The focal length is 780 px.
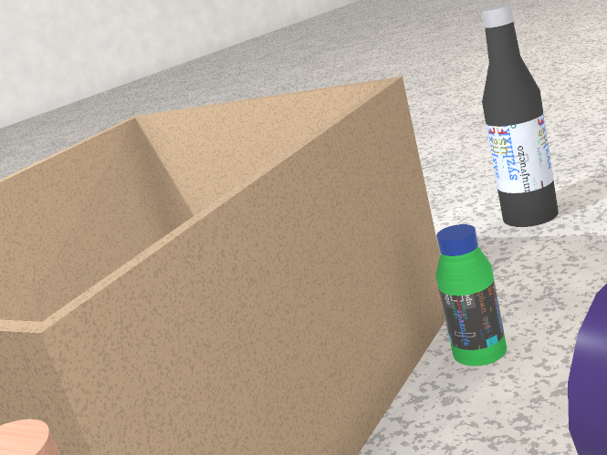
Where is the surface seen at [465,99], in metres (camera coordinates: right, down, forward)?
(0.296, -0.234, 1.423)

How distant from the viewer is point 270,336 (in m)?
0.465

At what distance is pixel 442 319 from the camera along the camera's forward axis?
0.689 m

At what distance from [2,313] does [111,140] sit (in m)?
0.200

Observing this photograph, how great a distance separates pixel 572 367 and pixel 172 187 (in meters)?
0.512

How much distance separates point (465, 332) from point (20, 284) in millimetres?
372

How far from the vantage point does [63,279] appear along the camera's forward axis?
0.701 metres

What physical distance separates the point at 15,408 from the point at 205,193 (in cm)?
43.8

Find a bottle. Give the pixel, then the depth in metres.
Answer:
(469, 297), 0.594 metres

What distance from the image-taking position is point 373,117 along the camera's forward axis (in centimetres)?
58.9

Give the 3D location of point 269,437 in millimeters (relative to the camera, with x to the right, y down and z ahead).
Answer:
(-20, 124, 461)

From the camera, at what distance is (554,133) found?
3.638 feet

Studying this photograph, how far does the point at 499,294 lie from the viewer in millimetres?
713

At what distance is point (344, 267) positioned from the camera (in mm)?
544

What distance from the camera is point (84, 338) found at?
1.131ft
